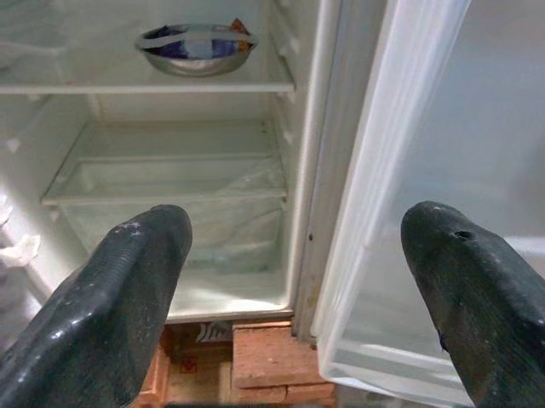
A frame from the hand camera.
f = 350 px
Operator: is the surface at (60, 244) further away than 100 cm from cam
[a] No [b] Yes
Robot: [a]
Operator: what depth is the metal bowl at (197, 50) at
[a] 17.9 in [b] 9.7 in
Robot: [a]
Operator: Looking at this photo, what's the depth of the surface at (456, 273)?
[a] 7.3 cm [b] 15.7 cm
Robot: [a]
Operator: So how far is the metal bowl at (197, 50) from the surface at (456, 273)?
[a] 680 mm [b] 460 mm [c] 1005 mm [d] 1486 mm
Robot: [b]
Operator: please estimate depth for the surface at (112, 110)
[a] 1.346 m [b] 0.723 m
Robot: [b]
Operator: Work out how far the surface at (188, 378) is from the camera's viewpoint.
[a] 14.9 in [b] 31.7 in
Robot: [b]
